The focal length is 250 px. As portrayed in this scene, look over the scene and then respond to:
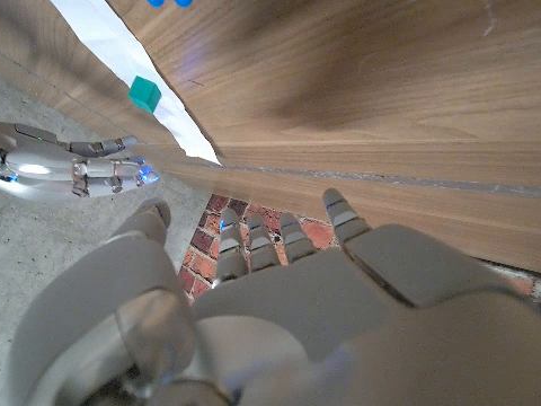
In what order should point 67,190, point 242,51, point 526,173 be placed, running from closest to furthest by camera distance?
point 242,51 → point 526,173 → point 67,190

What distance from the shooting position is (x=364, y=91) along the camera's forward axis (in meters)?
0.195

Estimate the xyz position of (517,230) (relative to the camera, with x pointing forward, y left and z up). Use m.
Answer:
(0.320, -0.262, -0.028)

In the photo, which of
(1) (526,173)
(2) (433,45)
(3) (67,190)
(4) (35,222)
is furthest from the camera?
(4) (35,222)

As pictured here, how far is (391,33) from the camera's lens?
0.486ft

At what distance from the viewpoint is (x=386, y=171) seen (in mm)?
296

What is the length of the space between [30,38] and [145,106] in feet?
0.602

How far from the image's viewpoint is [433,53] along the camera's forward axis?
15.3 cm

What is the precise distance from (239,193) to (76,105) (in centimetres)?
43.2

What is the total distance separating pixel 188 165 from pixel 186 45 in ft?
1.449

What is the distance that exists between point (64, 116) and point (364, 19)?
0.793 meters

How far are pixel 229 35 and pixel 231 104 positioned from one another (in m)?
0.089

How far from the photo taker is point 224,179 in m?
0.625

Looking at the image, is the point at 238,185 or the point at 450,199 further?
the point at 238,185

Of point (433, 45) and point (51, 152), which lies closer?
point (433, 45)

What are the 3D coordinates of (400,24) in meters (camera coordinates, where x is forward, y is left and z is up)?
(0.143, -0.064, 0.083)

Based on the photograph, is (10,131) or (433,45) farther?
(10,131)

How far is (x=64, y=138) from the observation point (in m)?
0.627

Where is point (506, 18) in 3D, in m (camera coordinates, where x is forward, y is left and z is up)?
(0.129, -0.099, 0.073)

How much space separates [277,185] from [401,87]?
323 millimetres

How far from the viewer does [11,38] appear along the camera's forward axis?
304mm

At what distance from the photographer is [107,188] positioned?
0.302 metres

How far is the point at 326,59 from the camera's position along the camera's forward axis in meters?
0.177
